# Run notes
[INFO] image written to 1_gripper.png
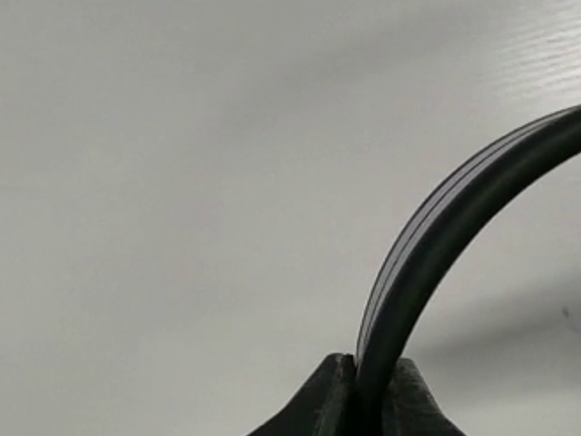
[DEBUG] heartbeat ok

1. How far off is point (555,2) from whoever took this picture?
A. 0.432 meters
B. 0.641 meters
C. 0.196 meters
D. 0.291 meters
D. 0.291 meters
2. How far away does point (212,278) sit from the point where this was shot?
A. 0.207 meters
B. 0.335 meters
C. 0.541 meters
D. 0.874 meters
B. 0.335 meters
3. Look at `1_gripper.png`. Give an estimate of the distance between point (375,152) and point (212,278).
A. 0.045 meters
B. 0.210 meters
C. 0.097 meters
C. 0.097 meters
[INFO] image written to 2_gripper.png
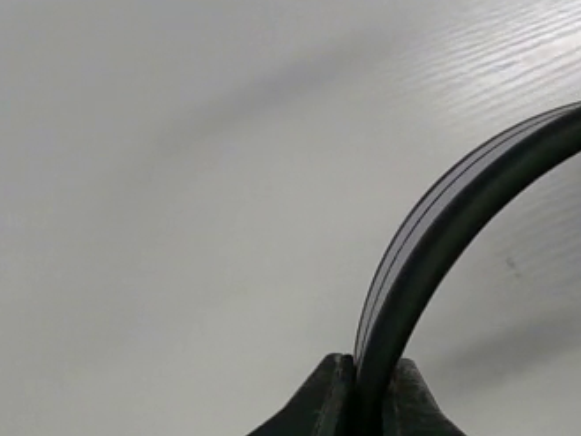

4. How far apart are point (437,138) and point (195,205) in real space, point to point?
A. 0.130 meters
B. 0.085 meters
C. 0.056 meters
A. 0.130 meters
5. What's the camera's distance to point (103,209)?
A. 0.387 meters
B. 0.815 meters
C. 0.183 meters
A. 0.387 meters
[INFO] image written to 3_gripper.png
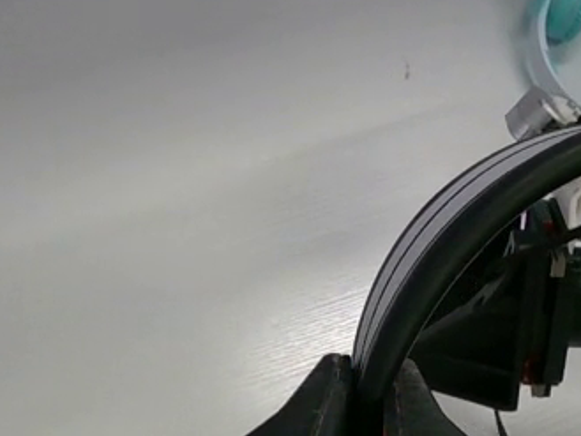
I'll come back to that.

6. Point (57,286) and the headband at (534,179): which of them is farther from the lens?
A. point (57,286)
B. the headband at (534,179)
A. point (57,286)
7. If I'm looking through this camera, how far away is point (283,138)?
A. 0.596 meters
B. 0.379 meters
A. 0.596 meters
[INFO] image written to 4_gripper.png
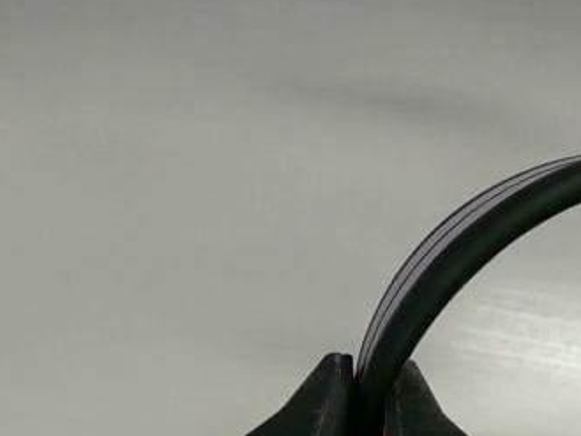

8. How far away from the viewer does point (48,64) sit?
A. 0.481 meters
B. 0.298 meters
A. 0.481 meters
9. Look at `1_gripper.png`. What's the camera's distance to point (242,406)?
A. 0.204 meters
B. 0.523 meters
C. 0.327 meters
C. 0.327 meters
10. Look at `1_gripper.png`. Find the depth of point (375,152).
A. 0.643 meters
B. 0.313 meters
B. 0.313 meters
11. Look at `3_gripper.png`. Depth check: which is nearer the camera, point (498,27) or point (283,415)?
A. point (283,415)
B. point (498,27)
A. point (283,415)
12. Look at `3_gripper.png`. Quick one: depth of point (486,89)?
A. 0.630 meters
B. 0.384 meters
A. 0.630 meters
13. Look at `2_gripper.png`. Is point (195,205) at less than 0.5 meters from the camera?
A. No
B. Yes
B. Yes
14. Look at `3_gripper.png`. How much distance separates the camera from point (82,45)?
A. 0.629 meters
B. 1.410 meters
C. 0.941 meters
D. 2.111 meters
A. 0.629 meters
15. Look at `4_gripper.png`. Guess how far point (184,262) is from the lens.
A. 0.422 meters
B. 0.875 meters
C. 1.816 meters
A. 0.422 meters
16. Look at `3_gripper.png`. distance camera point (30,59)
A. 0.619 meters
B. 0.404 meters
A. 0.619 meters
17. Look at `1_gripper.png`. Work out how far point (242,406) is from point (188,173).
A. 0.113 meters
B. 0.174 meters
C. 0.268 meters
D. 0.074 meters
A. 0.113 meters
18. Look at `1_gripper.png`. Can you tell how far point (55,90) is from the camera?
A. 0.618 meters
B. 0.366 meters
B. 0.366 meters
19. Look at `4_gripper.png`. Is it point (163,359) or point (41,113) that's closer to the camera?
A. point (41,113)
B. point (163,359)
B. point (163,359)
